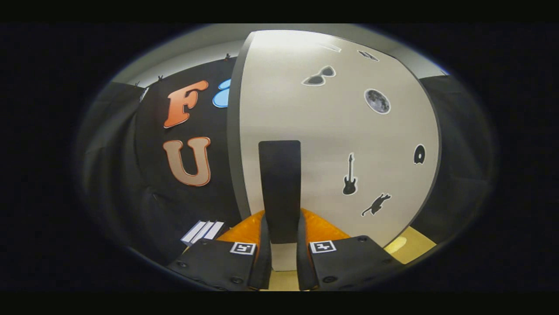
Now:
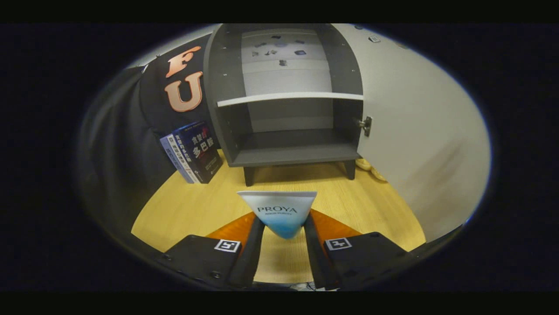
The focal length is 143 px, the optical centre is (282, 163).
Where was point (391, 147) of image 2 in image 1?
hidden
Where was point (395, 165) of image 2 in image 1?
hidden
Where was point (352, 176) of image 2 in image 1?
hidden
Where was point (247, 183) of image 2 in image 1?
hidden
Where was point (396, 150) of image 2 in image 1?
hidden
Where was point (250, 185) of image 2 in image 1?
hidden
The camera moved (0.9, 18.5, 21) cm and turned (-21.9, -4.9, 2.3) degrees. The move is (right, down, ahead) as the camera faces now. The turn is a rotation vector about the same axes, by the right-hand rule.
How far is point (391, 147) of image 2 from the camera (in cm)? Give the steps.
Match in image 1: hidden, so can't triangulate
Depth: about 26.3 cm
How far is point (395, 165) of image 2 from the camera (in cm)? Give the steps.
Match in image 1: hidden, so can't triangulate
Depth: about 25.3 cm
